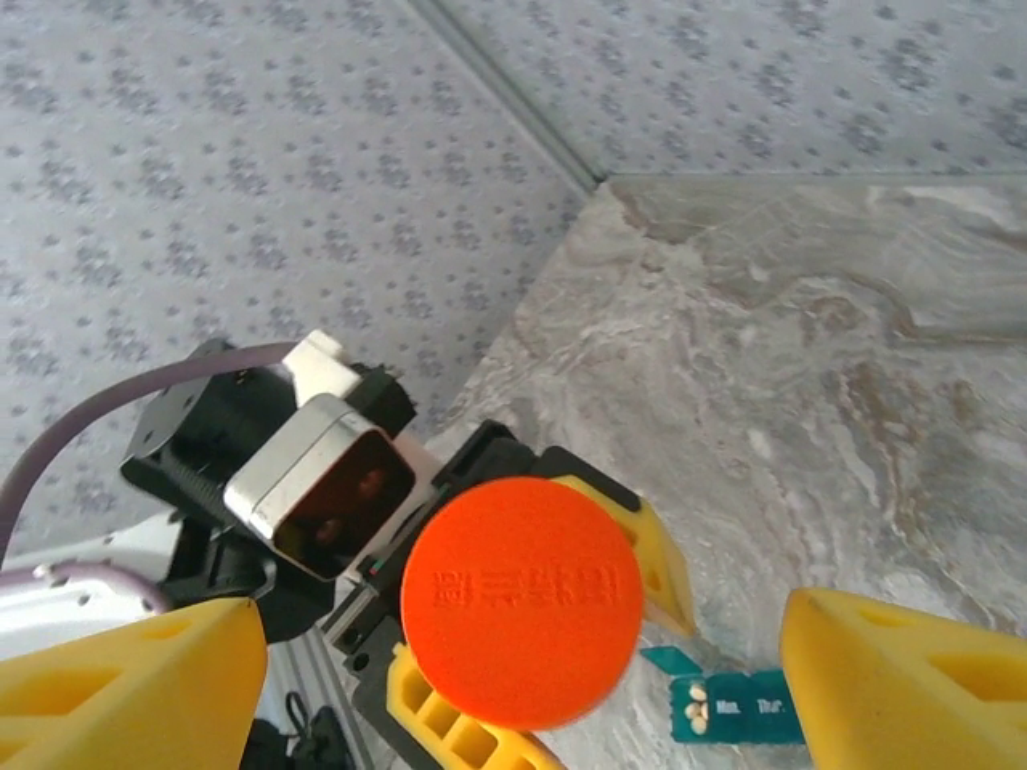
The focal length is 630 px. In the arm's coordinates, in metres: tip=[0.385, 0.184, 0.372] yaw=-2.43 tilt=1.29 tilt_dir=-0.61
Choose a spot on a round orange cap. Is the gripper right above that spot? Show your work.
Round orange cap: at (522, 597)
Spot straight below the gripper: below the picture
Offset right in the picture ≈ -0.018 m
Offset up in the picture ≈ 0.017 m
Picture right, in the arm's axes = (cos(yaw), sin(yaw)) = (cos(-2.43), sin(-2.43)) = (-0.757, -0.653)
Picture up, in the arm's axes = (-sin(yaw), cos(yaw)) = (0.653, -0.757)
Move = offset right * picture right + offset up * picture up = -0.018 * (-0.757, -0.653) + 0.017 * (0.653, -0.757) = (0.025, -0.001) m
Goal = tip + move = (0.385, 0.184) + (0.025, -0.001) = (0.410, 0.183) m
Length of the move = sqrt(0.025^2 + (-0.001)^2) = 0.025 m
Lined up (within 0.02 m)? 0.025 >= 0.02, so no
